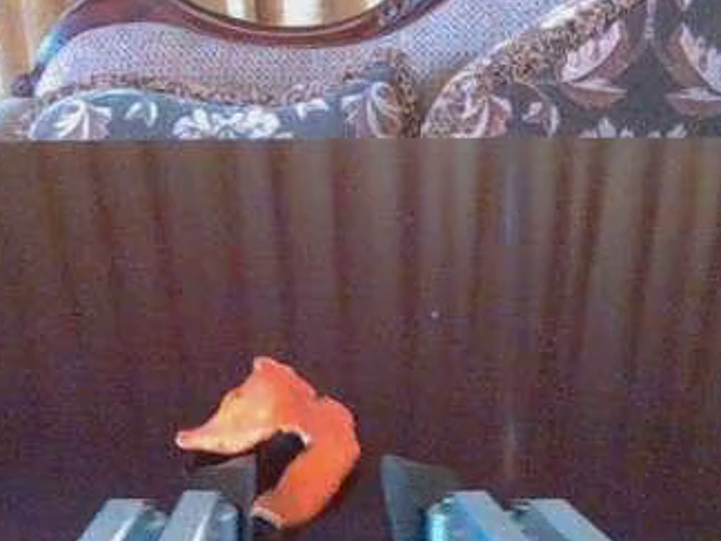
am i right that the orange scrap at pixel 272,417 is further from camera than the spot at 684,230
no
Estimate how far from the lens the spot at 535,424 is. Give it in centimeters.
roughly 25.4 centimeters
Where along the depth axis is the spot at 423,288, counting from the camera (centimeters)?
roughly 33.5 centimeters
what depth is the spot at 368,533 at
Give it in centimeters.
roughly 21.2 centimeters
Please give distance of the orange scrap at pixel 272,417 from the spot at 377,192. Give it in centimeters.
roughly 21.5 centimeters
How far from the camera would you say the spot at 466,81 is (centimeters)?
roughly 140.9 centimeters
